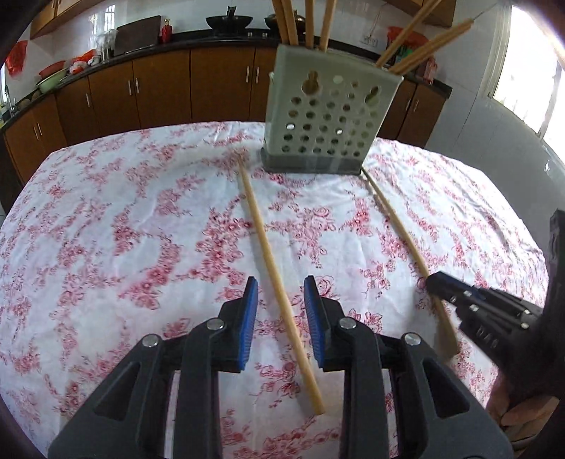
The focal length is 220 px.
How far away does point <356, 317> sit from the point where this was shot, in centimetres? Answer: 14.5 cm
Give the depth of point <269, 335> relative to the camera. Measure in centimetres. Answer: 13.0 cm
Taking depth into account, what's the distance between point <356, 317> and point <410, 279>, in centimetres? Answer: 7.2 cm
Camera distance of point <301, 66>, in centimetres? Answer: 14.7 cm
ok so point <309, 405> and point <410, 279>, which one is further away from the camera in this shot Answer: point <410, 279>
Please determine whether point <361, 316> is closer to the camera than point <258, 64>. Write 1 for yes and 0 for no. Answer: 1
